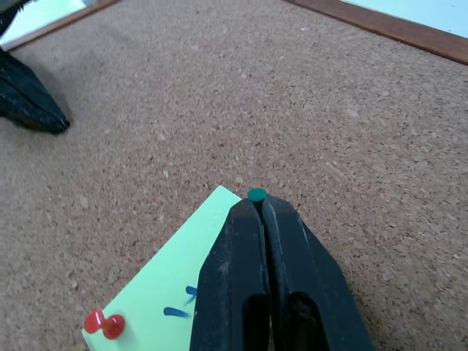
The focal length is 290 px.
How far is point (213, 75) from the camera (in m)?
0.177
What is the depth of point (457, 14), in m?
0.170
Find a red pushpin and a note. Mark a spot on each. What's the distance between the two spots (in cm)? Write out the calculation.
Red pushpin: pixel (112, 325), depth ≈ 9.9 cm
Note: pixel (155, 303), depth ≈ 10.3 cm
Gap in the image plane ≈ 1.5 cm
Depth gap = 10.3 − 9.9 = 0.4 cm
Distance = √(gap in the image plane² + depth gap²) = √(1.5² + 0.4²) = 1.6 cm
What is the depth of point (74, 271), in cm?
11.6
